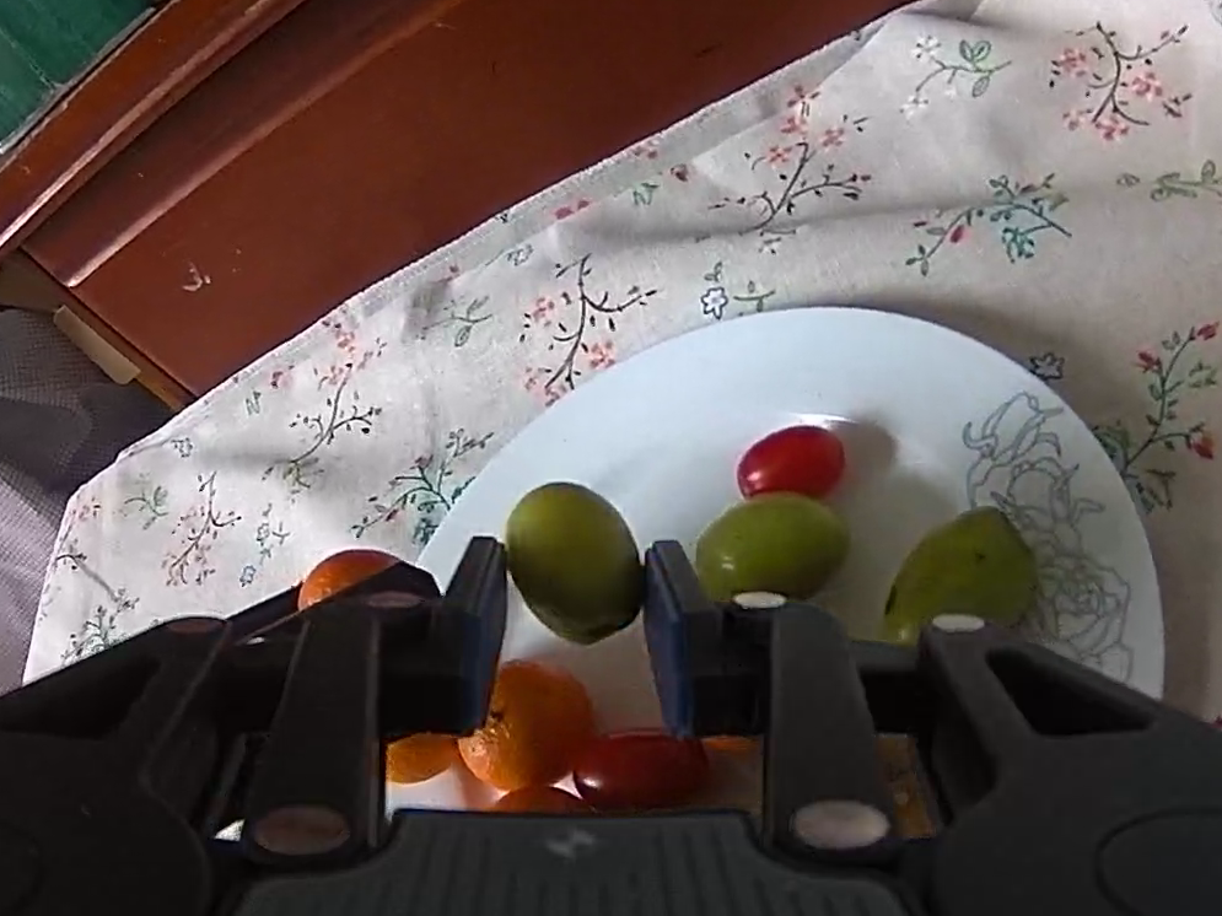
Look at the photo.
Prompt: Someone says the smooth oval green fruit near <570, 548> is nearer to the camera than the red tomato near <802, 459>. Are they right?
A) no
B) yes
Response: B

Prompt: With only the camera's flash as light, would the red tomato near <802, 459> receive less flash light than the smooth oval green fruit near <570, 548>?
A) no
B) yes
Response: B

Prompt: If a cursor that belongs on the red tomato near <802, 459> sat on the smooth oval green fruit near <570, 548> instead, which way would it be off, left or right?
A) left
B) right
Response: A

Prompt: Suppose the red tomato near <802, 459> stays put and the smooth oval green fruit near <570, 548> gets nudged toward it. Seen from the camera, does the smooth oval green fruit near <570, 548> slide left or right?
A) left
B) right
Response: B

